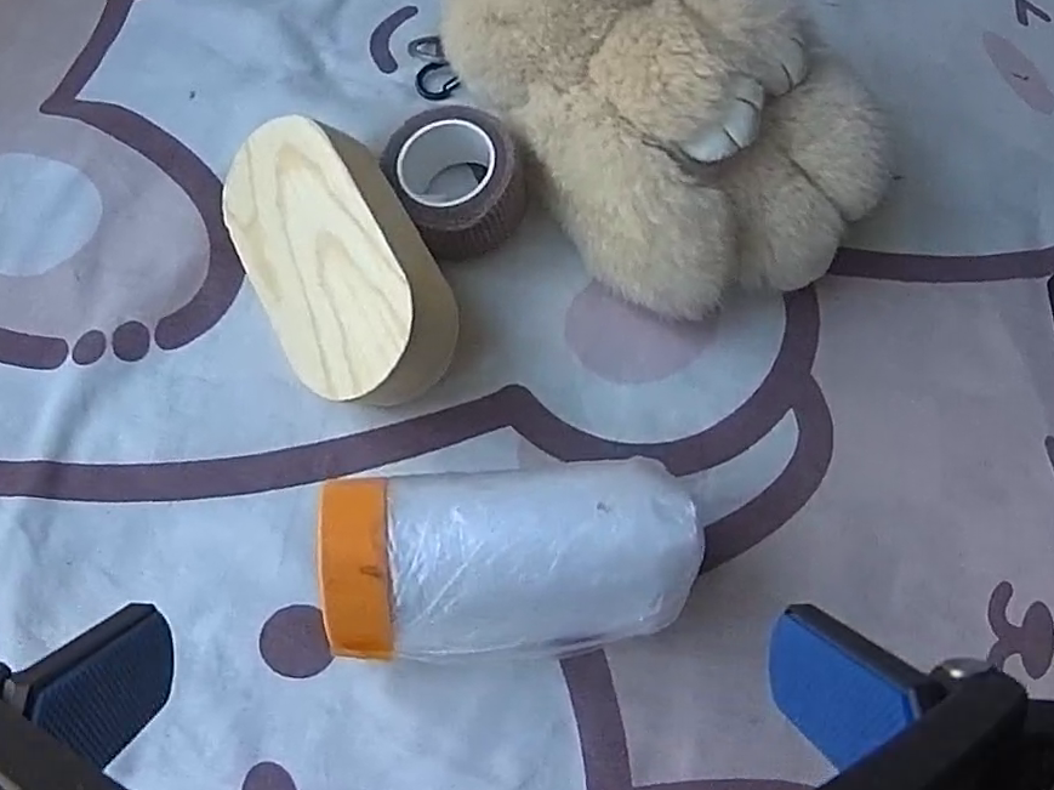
[request] To drag the oval wooden block seen at (332, 274) away from the centre of the photo, which way should it be pulled, left or right?
[reply] left
[request] If this photo were mirrored by mistake, on which side of the beige plush toy would the oval wooden block seen at (332, 274) appear, right or left?
[reply] right
[request] Sweeping your eyes across the image from left to right, which do you reach first, the beige plush toy or the brown tape roll?
[reply] the brown tape roll
